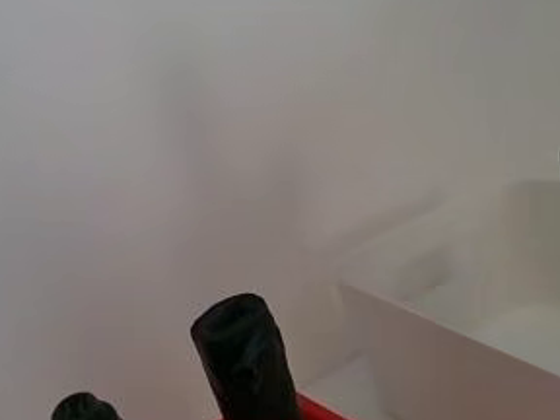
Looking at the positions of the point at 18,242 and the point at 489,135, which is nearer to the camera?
the point at 18,242

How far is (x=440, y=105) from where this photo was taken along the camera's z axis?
2.166 feet

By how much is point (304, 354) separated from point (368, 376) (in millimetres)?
54

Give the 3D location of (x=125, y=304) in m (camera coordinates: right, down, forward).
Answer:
(-0.110, 0.067, 0.534)

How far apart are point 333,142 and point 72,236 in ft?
0.72

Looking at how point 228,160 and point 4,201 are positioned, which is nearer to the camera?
point 4,201

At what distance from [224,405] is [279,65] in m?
0.27

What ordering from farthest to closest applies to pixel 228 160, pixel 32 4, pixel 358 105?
pixel 358 105 > pixel 228 160 > pixel 32 4

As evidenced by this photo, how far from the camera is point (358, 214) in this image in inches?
24.92

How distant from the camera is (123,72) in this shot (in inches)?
20.07

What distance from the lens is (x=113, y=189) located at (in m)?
0.52

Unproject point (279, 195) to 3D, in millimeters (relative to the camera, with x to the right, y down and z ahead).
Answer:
(-2, -11, 590)

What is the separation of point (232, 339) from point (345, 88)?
0.915 ft

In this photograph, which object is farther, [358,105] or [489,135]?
[489,135]

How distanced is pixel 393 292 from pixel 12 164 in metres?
0.29

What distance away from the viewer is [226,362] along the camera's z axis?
389mm

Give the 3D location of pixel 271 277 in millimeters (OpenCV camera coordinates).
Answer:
(-8, 53, 598)

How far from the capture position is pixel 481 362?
0.42 metres

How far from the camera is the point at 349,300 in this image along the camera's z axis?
532mm

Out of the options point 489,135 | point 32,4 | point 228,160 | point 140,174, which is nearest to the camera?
point 32,4

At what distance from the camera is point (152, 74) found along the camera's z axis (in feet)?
1.71

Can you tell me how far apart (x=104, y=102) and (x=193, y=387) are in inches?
8.80

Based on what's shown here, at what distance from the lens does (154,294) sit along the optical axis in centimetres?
54.6
